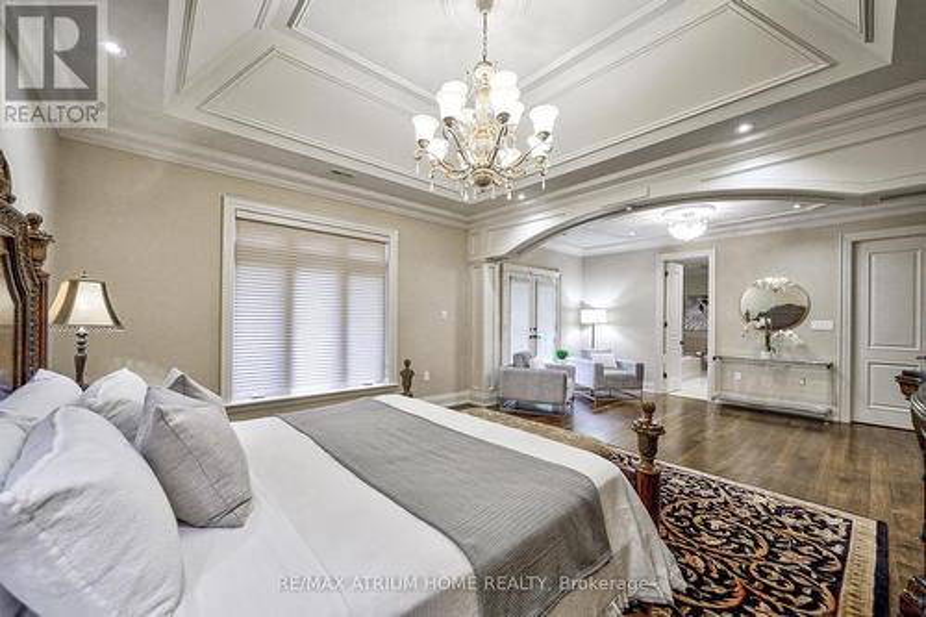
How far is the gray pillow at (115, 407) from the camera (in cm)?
132.8
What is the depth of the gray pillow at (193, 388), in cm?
158.3
